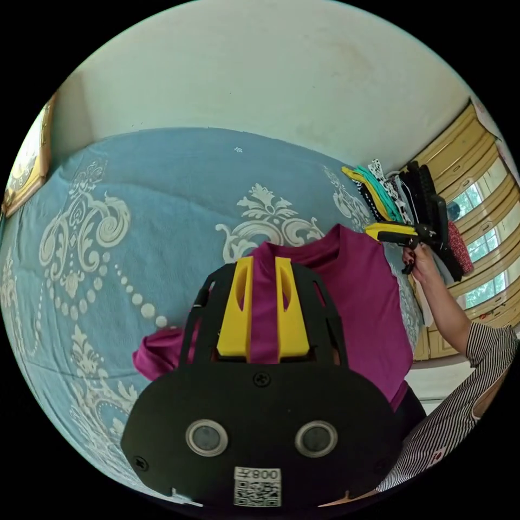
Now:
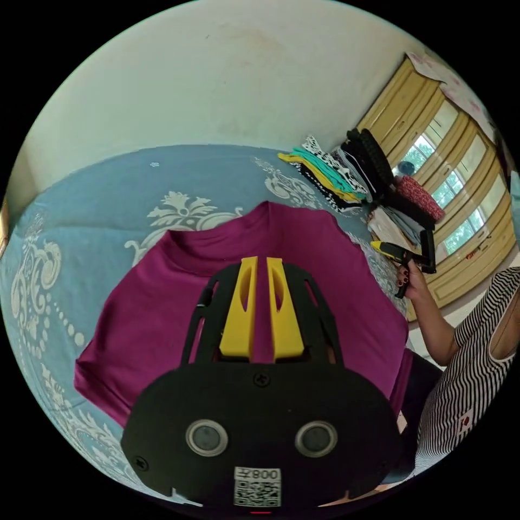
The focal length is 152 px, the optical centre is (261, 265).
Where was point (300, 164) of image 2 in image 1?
[362, 184]
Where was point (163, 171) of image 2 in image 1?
[247, 160]
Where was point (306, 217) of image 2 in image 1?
[364, 244]
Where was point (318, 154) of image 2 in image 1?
[381, 180]
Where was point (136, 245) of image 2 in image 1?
[227, 230]
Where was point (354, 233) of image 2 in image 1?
[394, 265]
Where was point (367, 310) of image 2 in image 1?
[388, 336]
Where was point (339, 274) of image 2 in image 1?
[377, 299]
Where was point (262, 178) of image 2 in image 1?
[331, 191]
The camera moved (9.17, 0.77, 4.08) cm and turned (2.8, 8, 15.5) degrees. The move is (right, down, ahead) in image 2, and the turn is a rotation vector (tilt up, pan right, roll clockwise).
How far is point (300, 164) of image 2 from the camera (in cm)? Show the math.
In image 1: (362, 184)
Lens distortion: too large to triangulate
Estimated depth ≈ 56.9 cm
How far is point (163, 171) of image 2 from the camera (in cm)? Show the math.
In image 1: (247, 160)
Lens distortion: too large to triangulate
Estimated depth ≈ 27.6 cm
